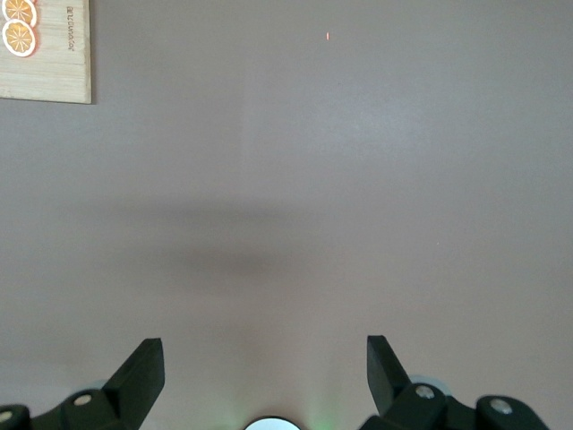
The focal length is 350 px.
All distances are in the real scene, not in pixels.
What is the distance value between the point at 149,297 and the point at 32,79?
0.449m

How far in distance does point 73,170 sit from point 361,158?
53.3cm

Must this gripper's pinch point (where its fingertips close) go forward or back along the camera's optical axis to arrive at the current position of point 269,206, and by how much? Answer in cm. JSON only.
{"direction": "forward", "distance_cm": 47.3}

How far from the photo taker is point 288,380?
2.276 feet

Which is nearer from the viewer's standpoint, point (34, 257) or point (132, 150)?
point (132, 150)

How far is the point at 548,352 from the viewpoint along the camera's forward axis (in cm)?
65.3

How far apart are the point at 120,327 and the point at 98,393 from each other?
26.55 inches

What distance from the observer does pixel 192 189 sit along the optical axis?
2.100 feet

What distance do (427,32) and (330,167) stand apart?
0.896ft

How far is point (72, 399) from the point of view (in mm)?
108

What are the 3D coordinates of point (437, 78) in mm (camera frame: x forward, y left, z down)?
(585, -253, -235)

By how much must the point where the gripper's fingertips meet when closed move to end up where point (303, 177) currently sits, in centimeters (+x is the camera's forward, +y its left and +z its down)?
(46.1, -3.7, -12.9)

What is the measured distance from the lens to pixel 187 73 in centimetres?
60.7

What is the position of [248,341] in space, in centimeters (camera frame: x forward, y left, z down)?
(68.4, 8.0, 24.8)

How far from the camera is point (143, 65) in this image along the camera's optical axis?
1.996ft

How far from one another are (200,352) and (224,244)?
0.761ft

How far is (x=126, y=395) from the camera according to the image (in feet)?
0.385

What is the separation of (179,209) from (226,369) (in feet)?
1.102

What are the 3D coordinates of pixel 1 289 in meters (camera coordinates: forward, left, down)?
(0.696, 0.582, 0.149)

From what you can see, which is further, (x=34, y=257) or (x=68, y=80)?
(x=34, y=257)

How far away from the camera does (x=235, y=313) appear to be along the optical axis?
67.6cm

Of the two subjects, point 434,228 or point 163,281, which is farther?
point 163,281

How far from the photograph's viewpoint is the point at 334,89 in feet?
1.959

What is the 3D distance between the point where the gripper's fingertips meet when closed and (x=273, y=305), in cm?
51.7

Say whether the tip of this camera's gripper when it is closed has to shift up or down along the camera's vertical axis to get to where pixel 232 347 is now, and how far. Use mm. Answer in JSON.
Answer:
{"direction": "down", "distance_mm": 201}
